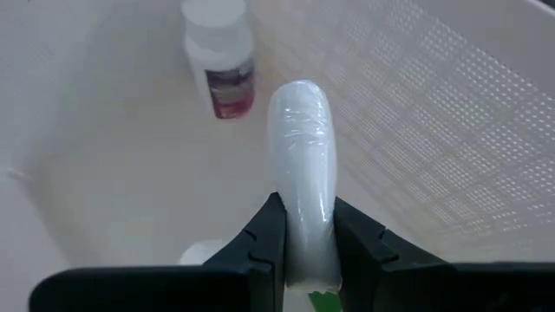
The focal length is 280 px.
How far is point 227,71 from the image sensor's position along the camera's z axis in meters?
0.251

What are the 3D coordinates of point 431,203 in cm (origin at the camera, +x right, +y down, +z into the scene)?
(13.2, 4.0, 24.3)

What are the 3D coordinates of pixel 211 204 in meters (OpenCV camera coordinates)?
(-0.070, 0.047, 0.284)

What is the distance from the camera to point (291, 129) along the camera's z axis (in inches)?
3.83

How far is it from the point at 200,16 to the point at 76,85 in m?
0.136

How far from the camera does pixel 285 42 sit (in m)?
0.263

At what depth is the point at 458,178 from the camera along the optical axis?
21.0 cm

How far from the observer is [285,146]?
0.313ft

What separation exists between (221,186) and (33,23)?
19.4cm

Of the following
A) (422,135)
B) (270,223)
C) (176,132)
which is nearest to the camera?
(270,223)

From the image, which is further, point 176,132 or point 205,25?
point 176,132

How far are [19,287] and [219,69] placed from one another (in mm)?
258

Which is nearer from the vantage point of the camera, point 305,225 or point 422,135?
point 305,225

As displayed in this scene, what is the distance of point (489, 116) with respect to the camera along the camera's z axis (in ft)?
0.558

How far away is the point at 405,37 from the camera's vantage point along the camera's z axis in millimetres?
180

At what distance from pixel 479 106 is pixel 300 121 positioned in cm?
13.7

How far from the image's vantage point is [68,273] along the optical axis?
0.035 m

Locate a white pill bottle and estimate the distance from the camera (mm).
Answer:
(221, 61), 240 mm
